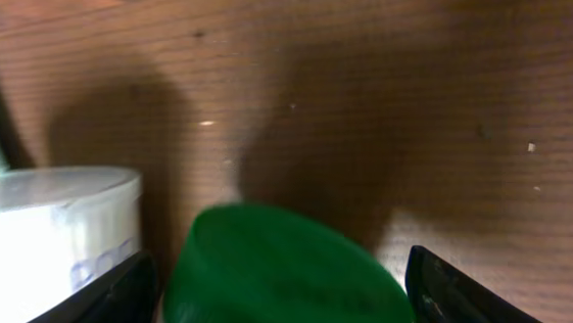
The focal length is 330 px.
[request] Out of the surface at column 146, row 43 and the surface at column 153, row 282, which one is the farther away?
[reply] surface at column 146, row 43
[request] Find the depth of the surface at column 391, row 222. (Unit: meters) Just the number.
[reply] 0.120
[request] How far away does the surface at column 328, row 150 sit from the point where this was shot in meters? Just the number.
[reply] 0.122
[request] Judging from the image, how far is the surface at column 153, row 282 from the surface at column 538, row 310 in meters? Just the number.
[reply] 0.123
